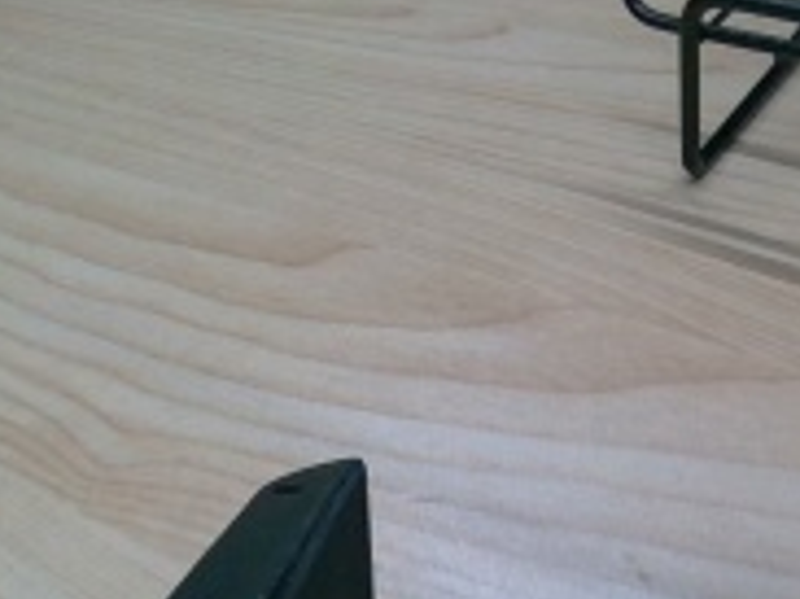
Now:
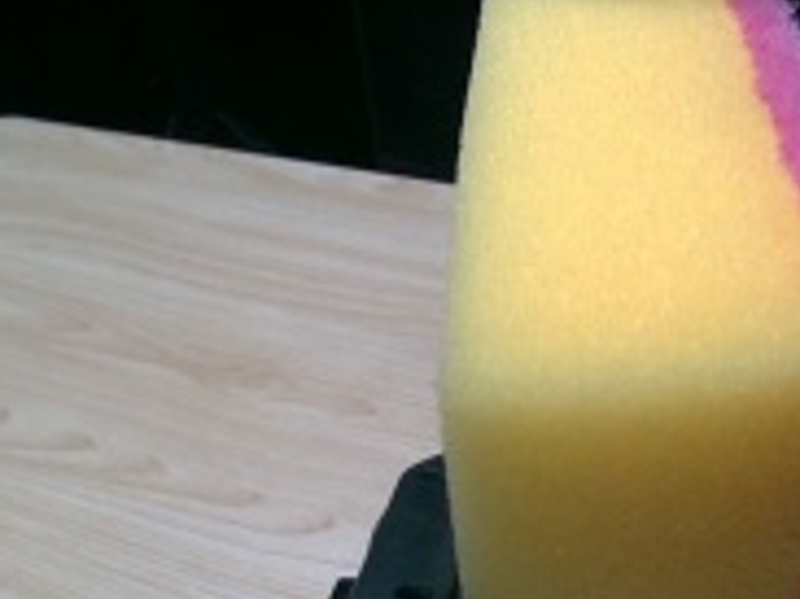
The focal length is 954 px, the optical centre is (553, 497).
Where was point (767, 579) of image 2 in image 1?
moved
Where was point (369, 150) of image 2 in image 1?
out of view
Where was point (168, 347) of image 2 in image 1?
out of view
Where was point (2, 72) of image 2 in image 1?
out of view
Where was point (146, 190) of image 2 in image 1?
out of view
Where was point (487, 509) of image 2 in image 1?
moved
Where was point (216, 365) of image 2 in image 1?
out of view
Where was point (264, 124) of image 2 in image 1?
out of view
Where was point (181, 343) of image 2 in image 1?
out of view
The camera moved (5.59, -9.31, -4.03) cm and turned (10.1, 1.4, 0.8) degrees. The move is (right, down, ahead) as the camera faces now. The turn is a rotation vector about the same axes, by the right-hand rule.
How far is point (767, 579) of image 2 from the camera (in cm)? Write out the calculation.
Same point in image 1: it moved, so can't triangulate
Depth ≈ 6.9 cm
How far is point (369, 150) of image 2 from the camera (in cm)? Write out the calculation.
Same point in image 1: out of view, so can't triangulate
Depth ≈ 175.9 cm
